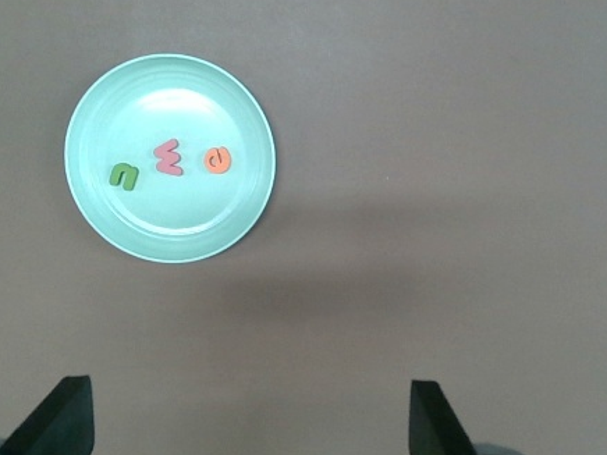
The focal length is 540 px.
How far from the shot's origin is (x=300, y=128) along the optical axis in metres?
0.526

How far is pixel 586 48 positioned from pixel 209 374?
506mm

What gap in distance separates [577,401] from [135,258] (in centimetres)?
49.9

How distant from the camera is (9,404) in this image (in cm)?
58.0

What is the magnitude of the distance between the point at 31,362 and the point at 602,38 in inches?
26.31

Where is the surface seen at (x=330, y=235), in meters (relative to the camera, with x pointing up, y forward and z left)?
(-0.008, 0.551, -0.027)

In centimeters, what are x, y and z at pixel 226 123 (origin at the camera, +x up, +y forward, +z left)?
(10.2, 51.7, 7.5)

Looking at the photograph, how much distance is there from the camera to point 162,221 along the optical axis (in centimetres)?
53.3

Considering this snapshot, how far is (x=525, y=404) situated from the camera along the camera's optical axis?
60.1 centimetres

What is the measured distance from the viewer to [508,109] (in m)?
0.530

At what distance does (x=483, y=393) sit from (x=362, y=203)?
249mm

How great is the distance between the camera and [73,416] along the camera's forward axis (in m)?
0.138

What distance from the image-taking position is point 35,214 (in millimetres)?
535

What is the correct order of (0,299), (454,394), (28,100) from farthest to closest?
1. (454,394)
2. (0,299)
3. (28,100)

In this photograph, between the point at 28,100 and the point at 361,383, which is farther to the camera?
the point at 361,383

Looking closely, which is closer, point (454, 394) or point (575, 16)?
point (575, 16)

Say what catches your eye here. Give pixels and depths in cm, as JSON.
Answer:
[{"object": "green plate", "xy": [170, 237], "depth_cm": 53.2}]

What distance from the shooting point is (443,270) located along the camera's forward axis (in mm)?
564
